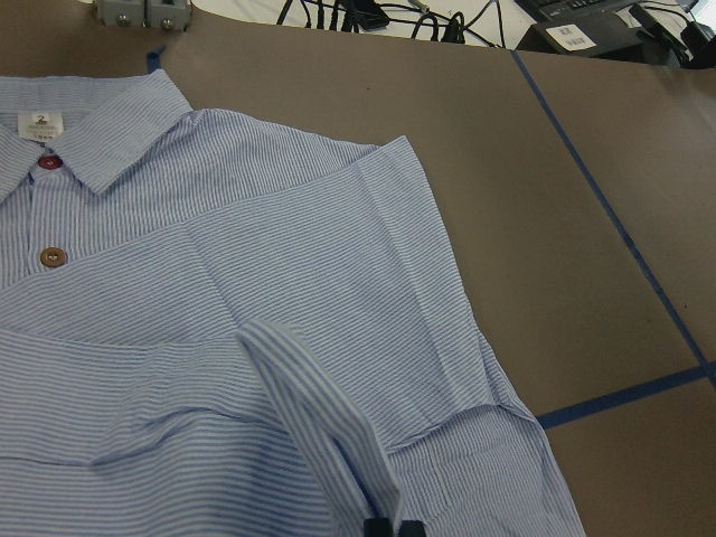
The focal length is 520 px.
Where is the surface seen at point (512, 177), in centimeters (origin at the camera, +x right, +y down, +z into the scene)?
(14.4, -8.8, 48.5)

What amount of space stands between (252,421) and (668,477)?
0.30m

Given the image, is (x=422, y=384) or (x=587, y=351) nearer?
(x=422, y=384)

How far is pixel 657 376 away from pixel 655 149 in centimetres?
31.0

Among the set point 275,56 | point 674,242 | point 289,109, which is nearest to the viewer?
point 289,109

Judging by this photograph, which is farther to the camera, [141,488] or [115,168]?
[115,168]

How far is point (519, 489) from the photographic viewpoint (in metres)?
0.32

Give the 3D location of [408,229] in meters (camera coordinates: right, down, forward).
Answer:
(0.038, -0.031, 0.392)

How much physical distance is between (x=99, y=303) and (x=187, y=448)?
9.7 cm

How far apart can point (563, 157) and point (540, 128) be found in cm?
4.0

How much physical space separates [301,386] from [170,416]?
11.4 cm

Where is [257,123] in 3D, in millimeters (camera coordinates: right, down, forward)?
(-79, -117, 410)

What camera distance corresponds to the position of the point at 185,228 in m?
0.34

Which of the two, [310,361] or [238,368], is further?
[238,368]

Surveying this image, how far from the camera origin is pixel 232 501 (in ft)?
0.85

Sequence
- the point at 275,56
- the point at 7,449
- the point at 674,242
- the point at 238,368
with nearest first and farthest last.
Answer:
the point at 7,449 < the point at 238,368 < the point at 275,56 < the point at 674,242

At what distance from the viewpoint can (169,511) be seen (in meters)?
0.25

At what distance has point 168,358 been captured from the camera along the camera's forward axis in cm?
29.0

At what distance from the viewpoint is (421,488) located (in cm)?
30.1

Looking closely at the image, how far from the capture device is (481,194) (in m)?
0.46

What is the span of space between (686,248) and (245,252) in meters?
0.44

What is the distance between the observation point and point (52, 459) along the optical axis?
248mm

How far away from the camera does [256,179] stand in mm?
380
